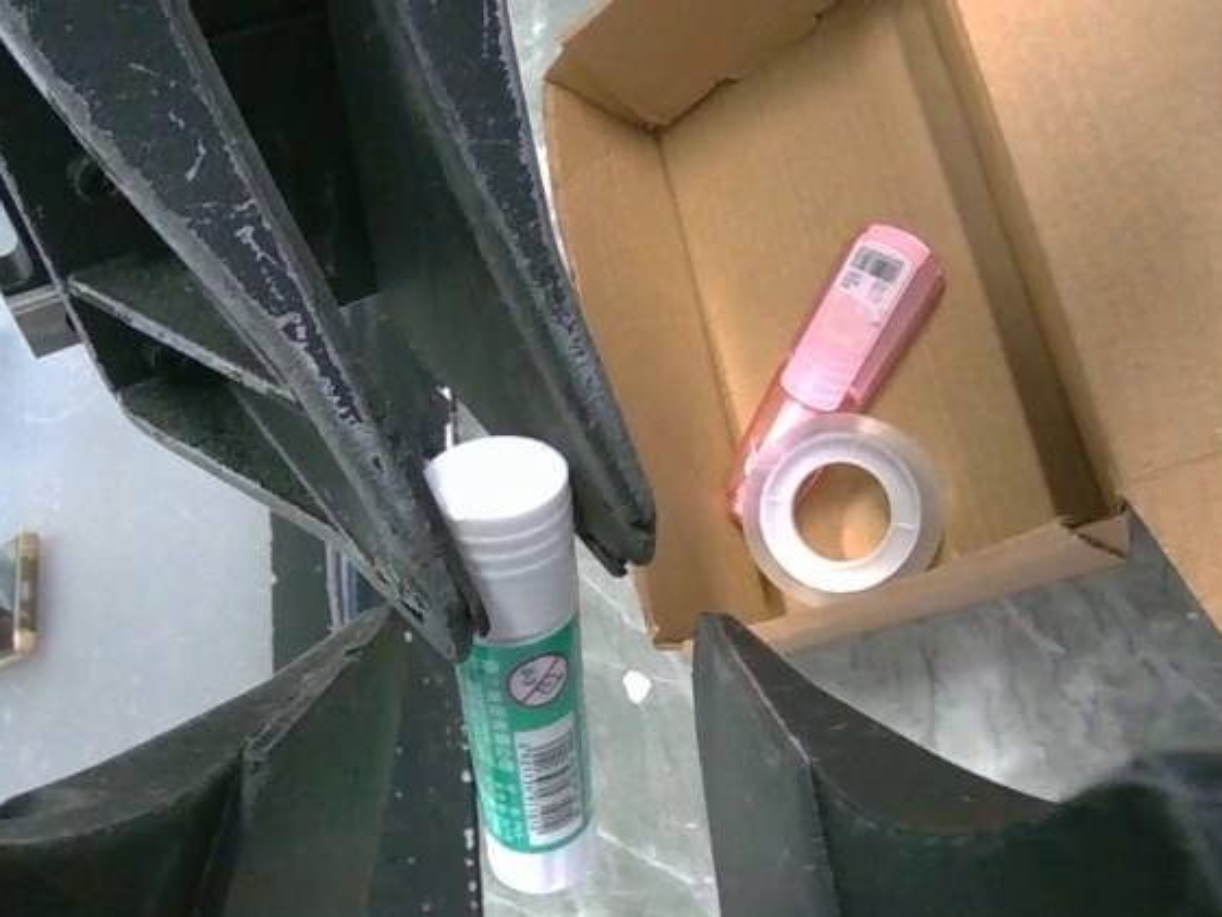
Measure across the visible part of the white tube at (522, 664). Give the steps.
Actual size ~ 1.8 cm
Opposite edges: (457, 675), (580, 656)
Size in pixels = sqrt((580 - 457)**2 + (675 - 656)**2) = 124 px
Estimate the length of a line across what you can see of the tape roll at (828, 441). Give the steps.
Actual size ~ 4.9 cm
Opposite edges: (748, 535), (936, 472)
Size in pixels = sqrt((936 - 748)**2 + (535 - 472)**2) = 198 px
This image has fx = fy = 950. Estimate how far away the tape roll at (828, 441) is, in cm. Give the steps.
Distance from the camera = focal length * actual size / size in pixels = 950 * 4.9 / 198 = 23.5 cm
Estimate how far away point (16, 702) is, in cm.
58.9
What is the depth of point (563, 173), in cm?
27.3
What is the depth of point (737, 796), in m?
0.10
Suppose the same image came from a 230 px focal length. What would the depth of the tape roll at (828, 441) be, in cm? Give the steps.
Distance from the camera = focal length * actual size / size in pixels = 230 * 4.9 / 198 = 5.7 cm
